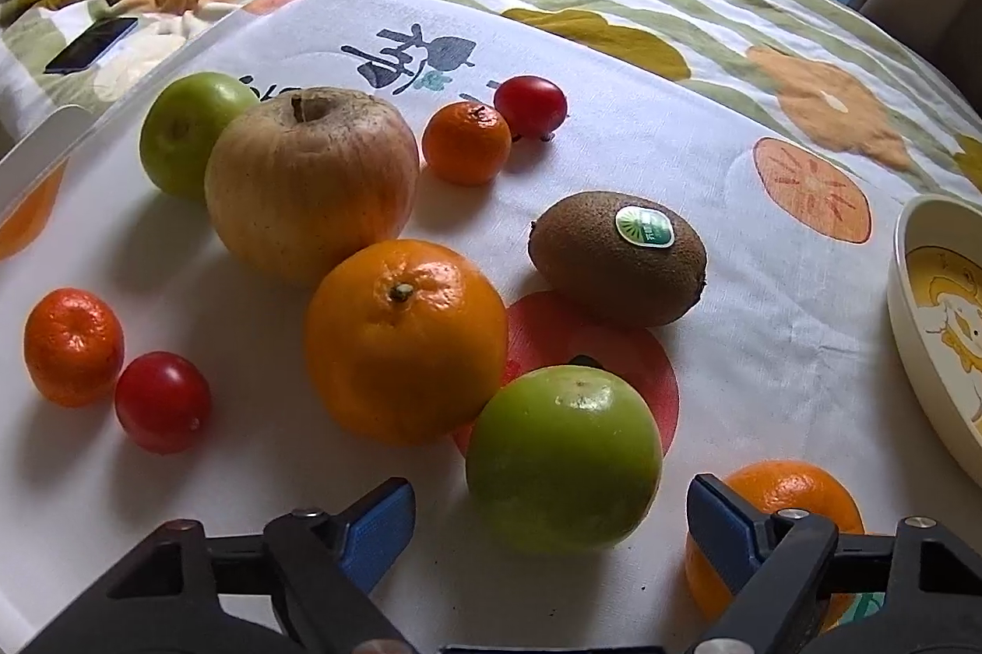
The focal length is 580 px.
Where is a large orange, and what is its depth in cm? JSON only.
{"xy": [405, 330], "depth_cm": 14.4}
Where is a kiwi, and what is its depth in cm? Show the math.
Position in the image: (634, 281)
Endpoints: (532, 228), (703, 285)
Size in the image = √((703 - 532)² + (285 - 228)²) = 180 px
True size ≈ 6.4 cm
Distance = focal length × true size / size in the image = 580 × 6.4 / 180 = 20.6 cm
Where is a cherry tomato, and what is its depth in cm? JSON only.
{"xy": [163, 404], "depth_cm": 14.1}
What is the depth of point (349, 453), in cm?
17.0
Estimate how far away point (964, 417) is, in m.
0.190
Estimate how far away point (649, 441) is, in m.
0.138
